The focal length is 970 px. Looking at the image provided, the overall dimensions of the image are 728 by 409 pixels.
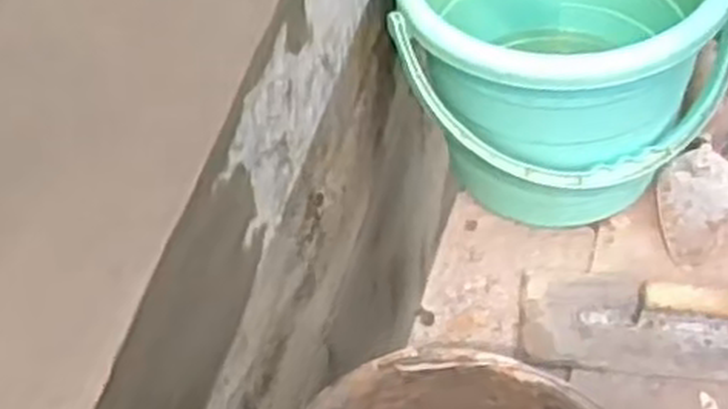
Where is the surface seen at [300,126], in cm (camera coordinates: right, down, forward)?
(-4.5, -5.6, 68.8)

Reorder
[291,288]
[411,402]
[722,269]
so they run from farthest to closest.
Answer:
1. [722,269]
2. [291,288]
3. [411,402]

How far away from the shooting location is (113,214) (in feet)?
1.617

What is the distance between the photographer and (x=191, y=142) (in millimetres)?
519

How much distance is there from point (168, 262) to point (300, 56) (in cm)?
21.9

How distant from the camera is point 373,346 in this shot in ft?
4.441

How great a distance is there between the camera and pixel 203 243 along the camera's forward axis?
54.5 cm

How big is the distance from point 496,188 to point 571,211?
82mm

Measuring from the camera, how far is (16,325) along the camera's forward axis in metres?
0.463

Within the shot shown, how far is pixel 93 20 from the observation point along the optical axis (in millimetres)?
567

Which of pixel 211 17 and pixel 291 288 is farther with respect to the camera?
pixel 291 288

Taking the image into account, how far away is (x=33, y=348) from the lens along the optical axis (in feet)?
1.494

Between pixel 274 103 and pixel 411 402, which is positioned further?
pixel 411 402

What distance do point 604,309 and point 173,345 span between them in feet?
1.766

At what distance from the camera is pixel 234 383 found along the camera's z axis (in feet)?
2.424

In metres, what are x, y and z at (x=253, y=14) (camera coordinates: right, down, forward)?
(-0.066, -0.113, 0.570)

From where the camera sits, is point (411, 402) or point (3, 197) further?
point (411, 402)

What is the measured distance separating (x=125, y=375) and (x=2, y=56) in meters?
0.207

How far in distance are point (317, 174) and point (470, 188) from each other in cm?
22.8

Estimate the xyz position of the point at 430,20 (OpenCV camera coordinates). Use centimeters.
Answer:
(5.9, -16.4, 85.9)

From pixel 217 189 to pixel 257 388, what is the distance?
1.052 feet

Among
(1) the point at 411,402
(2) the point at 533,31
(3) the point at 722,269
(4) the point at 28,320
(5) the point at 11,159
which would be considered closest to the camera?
(4) the point at 28,320

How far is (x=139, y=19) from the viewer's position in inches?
22.36
